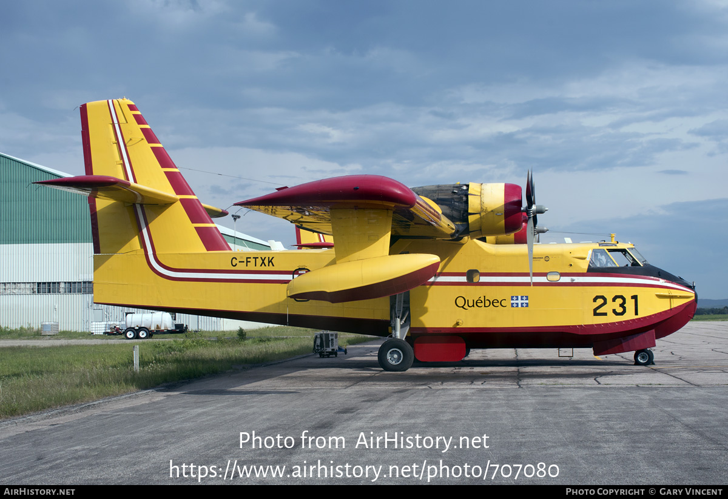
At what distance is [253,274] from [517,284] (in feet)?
25.6

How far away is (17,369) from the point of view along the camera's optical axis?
766 inches

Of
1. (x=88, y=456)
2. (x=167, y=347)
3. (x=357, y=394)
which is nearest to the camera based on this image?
(x=88, y=456)

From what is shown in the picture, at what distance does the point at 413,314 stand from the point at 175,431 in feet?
29.9

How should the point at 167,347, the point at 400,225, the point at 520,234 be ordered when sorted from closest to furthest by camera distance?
the point at 400,225 → the point at 520,234 → the point at 167,347

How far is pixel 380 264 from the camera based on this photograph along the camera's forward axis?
43.5ft

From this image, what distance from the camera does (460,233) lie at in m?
15.0

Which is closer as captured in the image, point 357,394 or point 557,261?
point 357,394

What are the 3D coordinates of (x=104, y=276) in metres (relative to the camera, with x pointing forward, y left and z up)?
(16.42, 7.72, -0.81)

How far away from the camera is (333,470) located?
6.20 meters

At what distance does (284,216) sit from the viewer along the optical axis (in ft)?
49.0

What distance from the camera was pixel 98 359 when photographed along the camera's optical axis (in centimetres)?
2194

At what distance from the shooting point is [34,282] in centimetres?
4503

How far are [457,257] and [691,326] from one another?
156ft

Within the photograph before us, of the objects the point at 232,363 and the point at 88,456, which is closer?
the point at 88,456

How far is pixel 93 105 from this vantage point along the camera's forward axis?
16656 mm

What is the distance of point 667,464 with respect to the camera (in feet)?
20.1

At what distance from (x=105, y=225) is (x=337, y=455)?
12654mm

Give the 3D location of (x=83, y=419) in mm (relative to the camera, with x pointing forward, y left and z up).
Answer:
(9953, 5047, -3066)

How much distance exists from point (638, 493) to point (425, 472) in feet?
6.91

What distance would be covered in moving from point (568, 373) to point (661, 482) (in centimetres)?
991

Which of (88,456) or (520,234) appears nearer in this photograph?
(88,456)

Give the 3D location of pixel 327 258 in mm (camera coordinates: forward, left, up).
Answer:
(16609, 1084, -273)
